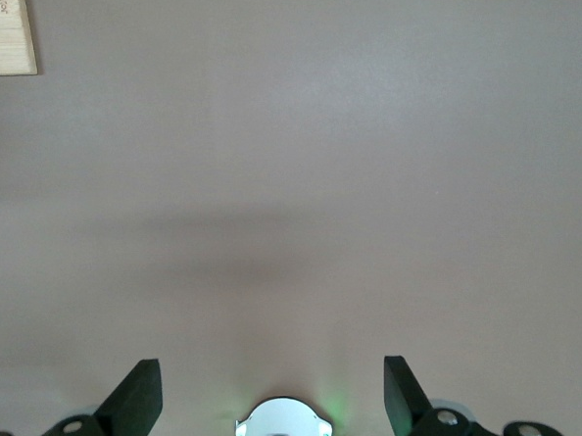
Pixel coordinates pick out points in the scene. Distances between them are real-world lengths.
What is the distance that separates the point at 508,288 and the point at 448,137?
0.958 feet

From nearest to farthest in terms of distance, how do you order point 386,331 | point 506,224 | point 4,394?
point 506,224 → point 386,331 → point 4,394

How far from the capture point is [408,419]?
114mm

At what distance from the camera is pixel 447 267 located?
0.659 m

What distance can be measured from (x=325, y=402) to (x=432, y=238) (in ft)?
1.235

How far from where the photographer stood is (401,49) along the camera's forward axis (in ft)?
1.936

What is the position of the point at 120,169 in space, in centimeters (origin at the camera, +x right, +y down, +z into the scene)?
(-29.0, -8.3, 64.9)

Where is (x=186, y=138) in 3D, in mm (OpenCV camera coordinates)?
(-173, -131, 634)

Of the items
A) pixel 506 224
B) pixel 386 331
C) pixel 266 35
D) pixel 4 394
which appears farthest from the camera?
pixel 4 394

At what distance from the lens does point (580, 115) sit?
23.51 inches

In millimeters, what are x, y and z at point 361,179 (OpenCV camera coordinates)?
(117, -64, 635)

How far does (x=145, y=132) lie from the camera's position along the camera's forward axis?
0.635 meters

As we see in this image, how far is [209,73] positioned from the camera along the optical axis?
2.004 feet

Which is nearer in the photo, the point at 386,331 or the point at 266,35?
the point at 266,35

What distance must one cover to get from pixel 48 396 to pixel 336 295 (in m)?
0.609

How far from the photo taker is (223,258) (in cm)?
67.4

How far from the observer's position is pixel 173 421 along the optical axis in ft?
2.463

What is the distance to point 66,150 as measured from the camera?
647mm

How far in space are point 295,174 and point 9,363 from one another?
66.9cm

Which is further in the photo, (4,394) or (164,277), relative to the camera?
(4,394)

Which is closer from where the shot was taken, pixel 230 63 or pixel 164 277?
pixel 230 63

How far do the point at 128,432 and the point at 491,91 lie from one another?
661 millimetres

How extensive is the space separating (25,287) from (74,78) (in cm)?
39.0
